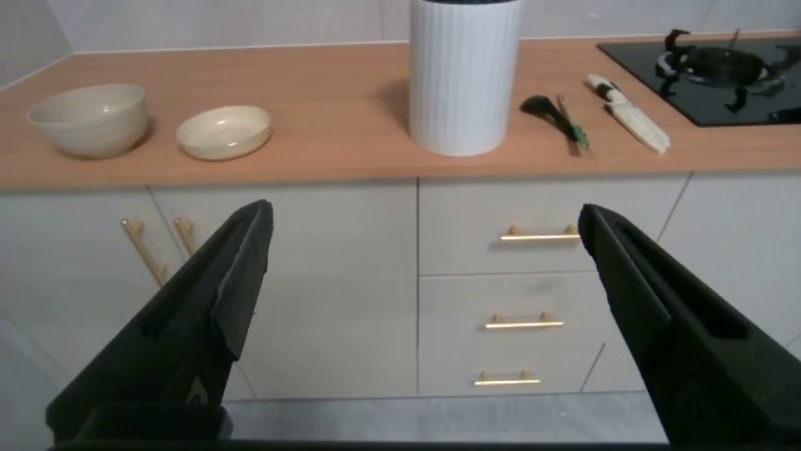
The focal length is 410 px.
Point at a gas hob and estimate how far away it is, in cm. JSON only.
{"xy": [714, 75], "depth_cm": 73.3}
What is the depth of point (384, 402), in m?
1.070
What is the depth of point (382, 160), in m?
0.546
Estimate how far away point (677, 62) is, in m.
0.774
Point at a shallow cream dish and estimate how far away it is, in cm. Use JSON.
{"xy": [224, 132], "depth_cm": 62.6}
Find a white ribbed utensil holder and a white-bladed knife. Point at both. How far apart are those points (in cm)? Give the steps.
White ribbed utensil holder: at (466, 73), depth ≈ 48.5 cm
White-bladed knife: at (631, 113), depth ≈ 62.9 cm
Difference in the image plane ≈ 27.9 cm
Depth difference = 62.9 − 48.5 = 14.4 cm
Distance = √(difference in the image plane² + depth difference²) = √(27.9² + 14.4²) = 31.4 cm
